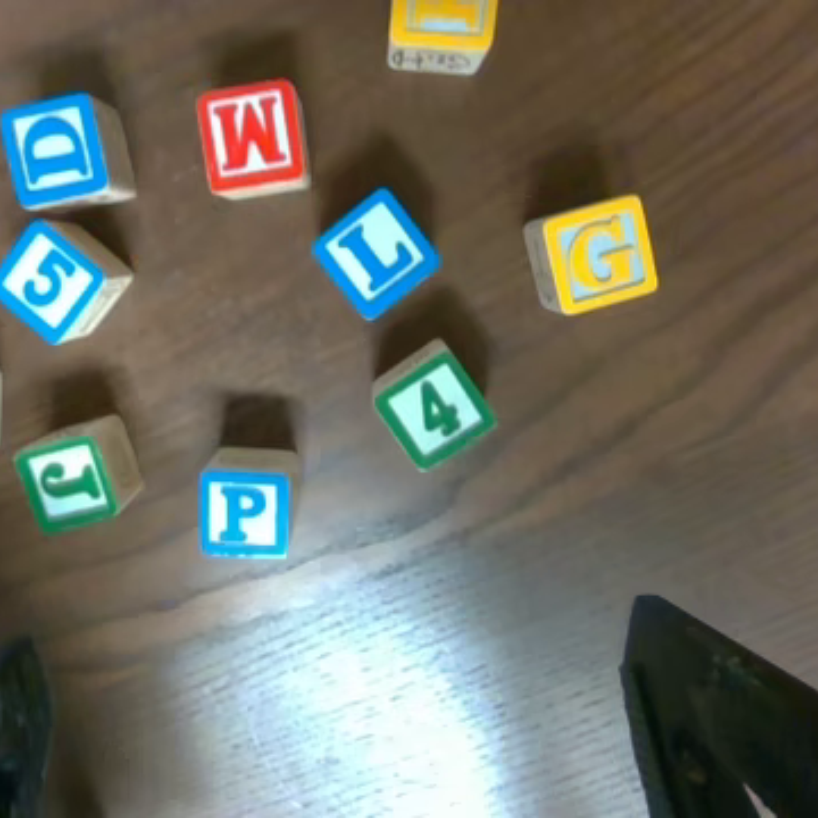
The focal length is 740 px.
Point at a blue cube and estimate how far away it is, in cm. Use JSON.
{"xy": [373, 251], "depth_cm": 22.9}
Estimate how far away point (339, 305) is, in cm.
26.3
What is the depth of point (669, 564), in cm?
27.2
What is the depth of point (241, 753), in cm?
30.3
